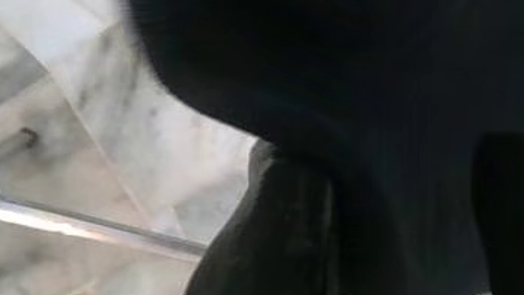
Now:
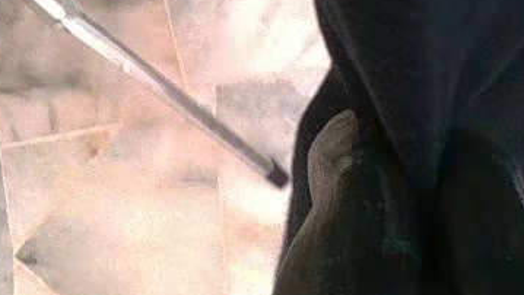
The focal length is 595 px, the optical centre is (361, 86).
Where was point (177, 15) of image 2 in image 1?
[112, 152]
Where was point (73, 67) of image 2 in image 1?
[31, 243]
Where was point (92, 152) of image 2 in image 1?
out of view
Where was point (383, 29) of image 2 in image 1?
moved
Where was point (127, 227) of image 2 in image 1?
out of view
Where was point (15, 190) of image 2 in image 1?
out of view
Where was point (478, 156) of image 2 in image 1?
on the gripper
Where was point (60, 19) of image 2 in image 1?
out of view
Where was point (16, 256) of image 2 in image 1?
out of view
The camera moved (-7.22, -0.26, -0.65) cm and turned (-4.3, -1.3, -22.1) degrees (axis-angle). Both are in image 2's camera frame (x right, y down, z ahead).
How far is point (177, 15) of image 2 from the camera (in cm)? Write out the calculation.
In image 1: (112, 152)
Lens distortion: small
Without the rotation = (112, 152) rotated by (4.3, 1.3, 22.1) degrees = (129, 13)
Disparity in x = 129 - 177 = -48 px
Pixels from centre = 129 - 361 = -232 px
Depth = (focal length · move right - pixels from centre · move ahead) / disparity = (595 · (-7.22) - (-232) · (-0.65)) / (-48) = (-4295.9 - 150.8) / (-48) = -4446.7 / (-48) = 92.6 cm
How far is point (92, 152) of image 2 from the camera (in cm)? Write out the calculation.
In image 1: out of view, so can't triangulate
Estimated depth ≈ 88.1 cm
